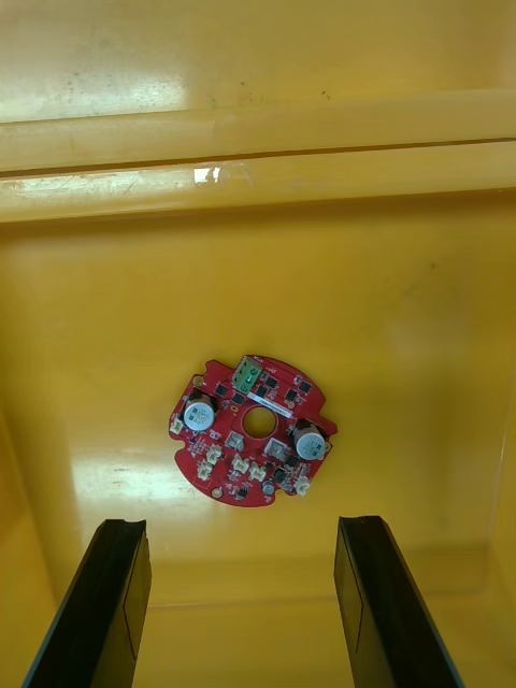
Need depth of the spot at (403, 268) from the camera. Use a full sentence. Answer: The spot at (403, 268) appears at a camera distance of 8.6 in.
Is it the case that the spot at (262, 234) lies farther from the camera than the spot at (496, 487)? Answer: No.
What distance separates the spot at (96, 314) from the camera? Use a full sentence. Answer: The distance between the lens and the spot at (96, 314) is 9.0 in.
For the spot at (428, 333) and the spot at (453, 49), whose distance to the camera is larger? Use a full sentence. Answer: Between the spot at (428, 333) and the spot at (453, 49), the one lying at greater depth is the spot at (428, 333).
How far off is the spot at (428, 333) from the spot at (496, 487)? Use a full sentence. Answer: The distance separating the spot at (496, 487) and the spot at (428, 333) is roughly 4.6 in.
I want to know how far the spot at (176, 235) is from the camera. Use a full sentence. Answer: The distance between the camera and the spot at (176, 235) comes out to 8.4 in.
